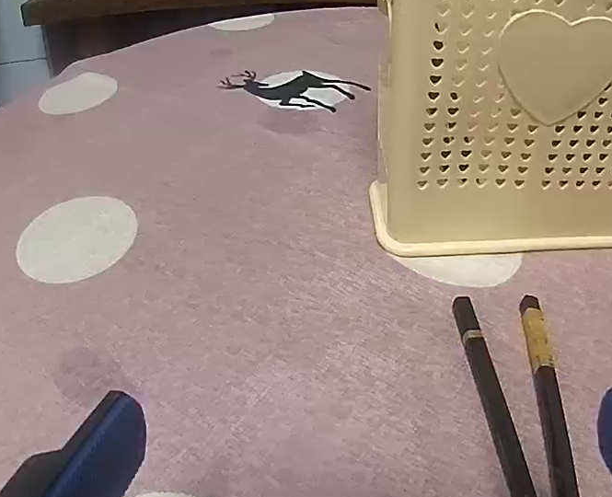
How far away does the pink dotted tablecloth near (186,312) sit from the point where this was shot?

Around 0.237 m

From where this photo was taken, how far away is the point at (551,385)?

Around 0.191 m

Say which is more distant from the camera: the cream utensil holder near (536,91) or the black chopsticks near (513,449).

The cream utensil holder

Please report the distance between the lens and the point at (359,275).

Around 0.250 m

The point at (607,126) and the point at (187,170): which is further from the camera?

The point at (187,170)

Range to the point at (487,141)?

Around 0.226 m

